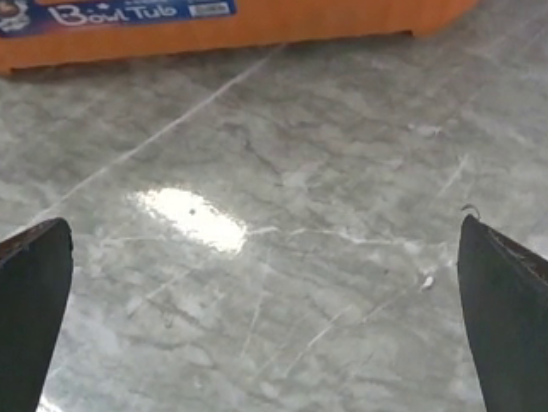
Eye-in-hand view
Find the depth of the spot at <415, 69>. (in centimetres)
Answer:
37.8
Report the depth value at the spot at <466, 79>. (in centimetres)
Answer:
37.3
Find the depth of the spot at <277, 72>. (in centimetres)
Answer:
38.4
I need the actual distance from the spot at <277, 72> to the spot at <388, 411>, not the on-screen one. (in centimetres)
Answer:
19.1
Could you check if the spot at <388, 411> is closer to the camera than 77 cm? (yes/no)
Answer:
yes
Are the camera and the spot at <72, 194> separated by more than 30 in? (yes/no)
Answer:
no
